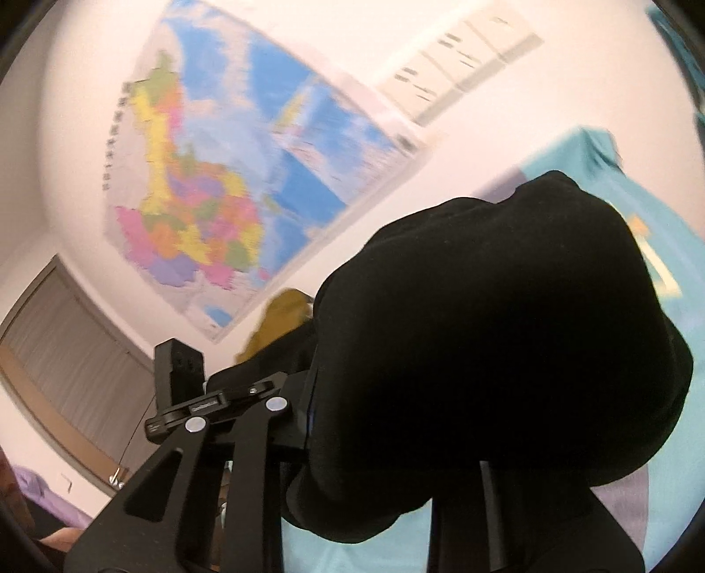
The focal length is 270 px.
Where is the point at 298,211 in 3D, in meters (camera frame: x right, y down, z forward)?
(-0.101, -0.132, 0.483)

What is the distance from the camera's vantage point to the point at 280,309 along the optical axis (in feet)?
1.850

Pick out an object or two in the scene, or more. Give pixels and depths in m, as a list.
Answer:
- wall map (229, 176): 0.458 m

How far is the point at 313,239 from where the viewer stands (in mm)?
519

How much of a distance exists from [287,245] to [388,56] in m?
0.398

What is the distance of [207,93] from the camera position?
34.8cm

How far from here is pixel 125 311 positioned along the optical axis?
1040 mm

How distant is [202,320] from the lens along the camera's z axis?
2.740ft

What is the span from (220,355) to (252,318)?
0.397 meters

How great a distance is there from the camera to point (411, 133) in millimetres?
352

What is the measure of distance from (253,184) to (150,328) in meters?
1.072

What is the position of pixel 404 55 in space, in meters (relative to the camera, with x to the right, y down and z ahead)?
(0.072, -0.315, 0.274)

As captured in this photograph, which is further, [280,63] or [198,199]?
[198,199]

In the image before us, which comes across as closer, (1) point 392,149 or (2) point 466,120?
(2) point 466,120

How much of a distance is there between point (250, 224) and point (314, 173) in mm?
186

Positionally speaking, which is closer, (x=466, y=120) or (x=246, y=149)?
(x=466, y=120)

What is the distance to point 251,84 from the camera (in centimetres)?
33.6

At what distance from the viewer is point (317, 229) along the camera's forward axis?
19.73 inches
